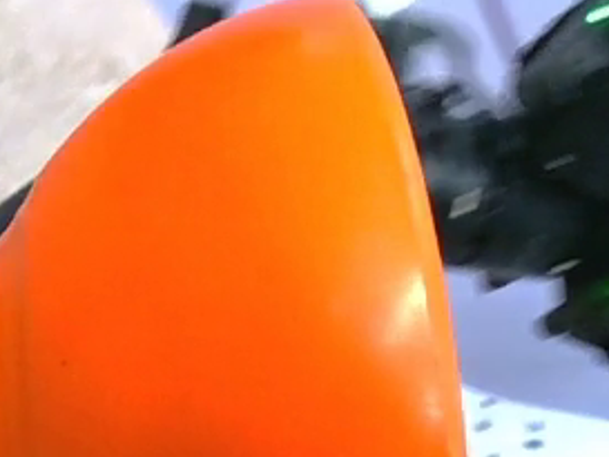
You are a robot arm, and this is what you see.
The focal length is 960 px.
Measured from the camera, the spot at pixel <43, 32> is 66.0 centimeters away.
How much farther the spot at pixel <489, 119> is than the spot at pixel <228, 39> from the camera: 21.8 centimeters.
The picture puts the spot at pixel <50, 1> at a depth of 67.9 centimeters.
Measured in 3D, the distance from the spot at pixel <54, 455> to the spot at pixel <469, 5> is 64.0 centimeters.
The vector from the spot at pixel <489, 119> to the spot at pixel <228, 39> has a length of 23.0 centimeters.
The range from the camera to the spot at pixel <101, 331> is 10.1 centimeters.
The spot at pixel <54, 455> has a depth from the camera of 10.2 centimeters.
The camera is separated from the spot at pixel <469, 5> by 69.9 centimeters.
